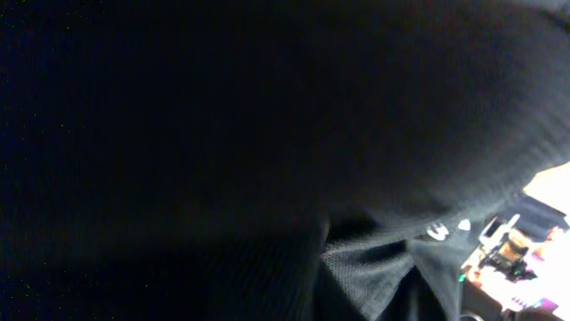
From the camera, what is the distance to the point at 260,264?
7.2 cm

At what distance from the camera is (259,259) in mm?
73

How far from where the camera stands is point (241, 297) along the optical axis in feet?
0.207
